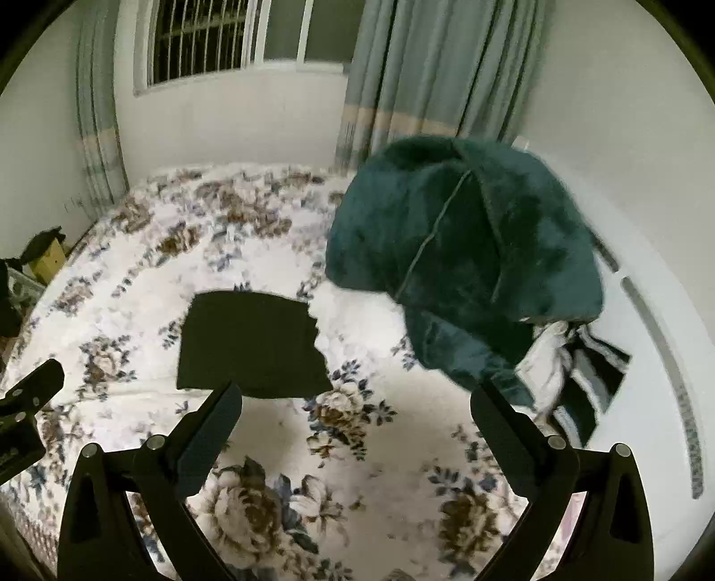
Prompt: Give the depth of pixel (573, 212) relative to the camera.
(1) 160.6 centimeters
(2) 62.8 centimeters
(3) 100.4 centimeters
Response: 2

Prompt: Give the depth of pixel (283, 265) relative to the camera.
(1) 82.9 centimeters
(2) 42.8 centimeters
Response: 1

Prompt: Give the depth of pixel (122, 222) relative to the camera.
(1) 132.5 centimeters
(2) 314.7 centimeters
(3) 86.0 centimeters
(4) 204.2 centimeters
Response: 3

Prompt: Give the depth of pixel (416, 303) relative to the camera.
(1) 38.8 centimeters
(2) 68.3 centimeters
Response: 2

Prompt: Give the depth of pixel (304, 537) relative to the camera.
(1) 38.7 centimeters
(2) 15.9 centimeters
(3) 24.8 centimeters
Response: 1

